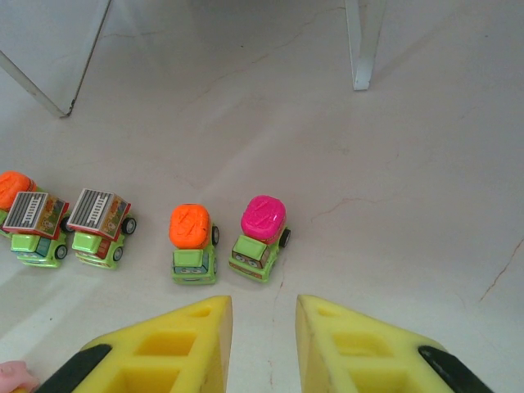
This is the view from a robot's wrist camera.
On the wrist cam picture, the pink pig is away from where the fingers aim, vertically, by 5 inches down.
